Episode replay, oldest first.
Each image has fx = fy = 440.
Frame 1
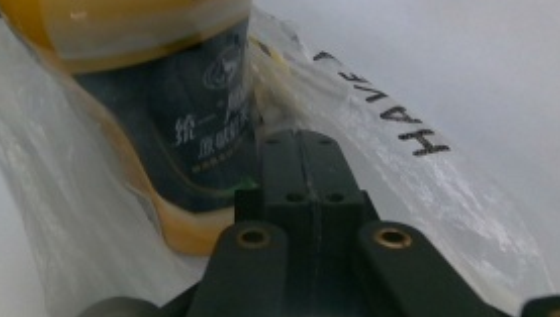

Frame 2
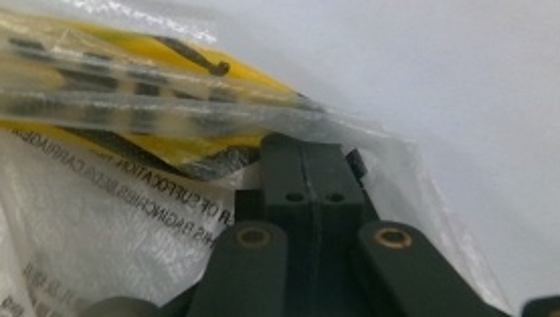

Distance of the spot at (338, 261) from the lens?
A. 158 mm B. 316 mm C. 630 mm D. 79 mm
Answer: D.
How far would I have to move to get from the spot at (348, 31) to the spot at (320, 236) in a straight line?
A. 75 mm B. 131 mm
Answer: A.
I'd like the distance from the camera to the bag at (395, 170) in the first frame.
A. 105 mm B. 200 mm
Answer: B.
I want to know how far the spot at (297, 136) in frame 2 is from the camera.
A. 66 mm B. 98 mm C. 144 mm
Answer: B.
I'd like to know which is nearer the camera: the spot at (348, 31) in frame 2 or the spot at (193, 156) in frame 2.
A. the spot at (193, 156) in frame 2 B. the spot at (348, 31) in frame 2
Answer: A.
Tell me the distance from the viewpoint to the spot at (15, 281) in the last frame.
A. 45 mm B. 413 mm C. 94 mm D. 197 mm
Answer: C.
